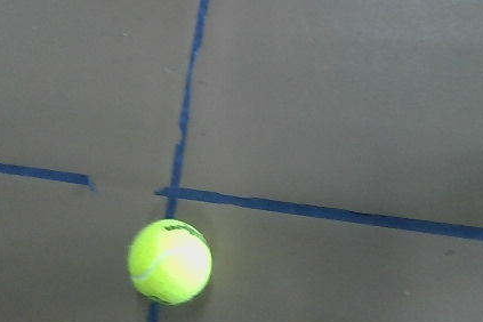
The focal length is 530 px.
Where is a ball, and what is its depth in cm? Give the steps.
Pixel: (170, 260)
Edges: (170, 219), (170, 304)
Size in the image = 304 − 219 = 85 px
Real size ≈ 6.6 cm
Distance from the camera = focal length × real size / size in the image = 530 × 6.6 / 85 = 41.2 cm
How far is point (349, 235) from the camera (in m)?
0.45
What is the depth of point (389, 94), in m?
0.47
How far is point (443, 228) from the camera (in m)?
0.43
